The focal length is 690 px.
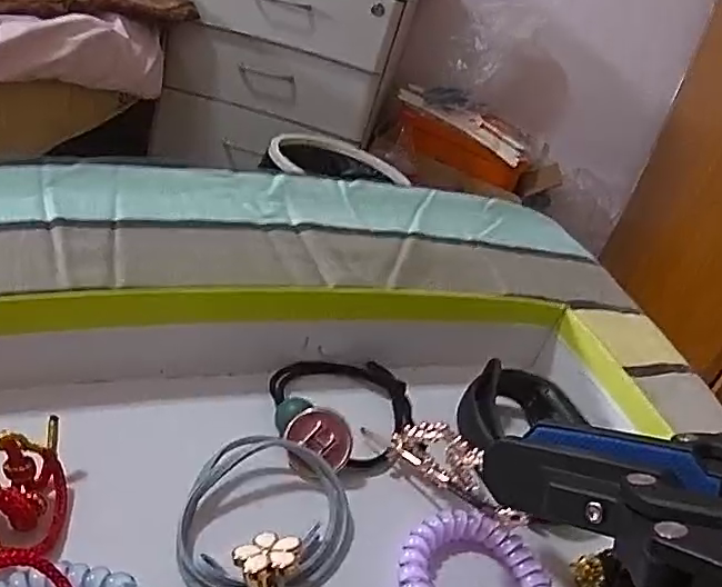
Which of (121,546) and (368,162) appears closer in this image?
(121,546)

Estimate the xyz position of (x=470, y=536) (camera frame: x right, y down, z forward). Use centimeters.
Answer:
(3.5, 7.1, 19.7)

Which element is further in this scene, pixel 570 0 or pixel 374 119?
pixel 570 0

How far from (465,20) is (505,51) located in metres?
0.12

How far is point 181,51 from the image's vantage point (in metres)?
1.17

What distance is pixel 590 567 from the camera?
20.1 cm

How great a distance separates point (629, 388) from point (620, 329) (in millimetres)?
125

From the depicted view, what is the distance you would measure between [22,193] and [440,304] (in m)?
0.19

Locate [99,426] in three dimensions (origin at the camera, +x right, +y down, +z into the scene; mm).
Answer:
(-77, 38, 188)

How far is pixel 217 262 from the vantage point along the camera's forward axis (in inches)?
11.31

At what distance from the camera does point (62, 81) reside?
919mm

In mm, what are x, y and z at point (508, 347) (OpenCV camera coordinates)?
(62, 20, 284)

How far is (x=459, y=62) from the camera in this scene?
1.49 metres

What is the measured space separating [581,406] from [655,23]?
147.6cm

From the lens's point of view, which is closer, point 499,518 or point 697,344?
point 499,518

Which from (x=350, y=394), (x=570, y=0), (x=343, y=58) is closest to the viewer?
(x=350, y=394)

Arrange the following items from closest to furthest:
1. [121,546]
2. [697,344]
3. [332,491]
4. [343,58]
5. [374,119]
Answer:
[121,546] → [332,491] → [697,344] → [343,58] → [374,119]

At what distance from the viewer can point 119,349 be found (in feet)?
0.66

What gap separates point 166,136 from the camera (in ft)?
4.12

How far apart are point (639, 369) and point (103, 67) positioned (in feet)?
2.92

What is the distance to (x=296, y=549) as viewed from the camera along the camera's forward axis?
6.18 inches

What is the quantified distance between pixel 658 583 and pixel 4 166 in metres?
0.32

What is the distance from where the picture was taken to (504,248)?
0.40 m
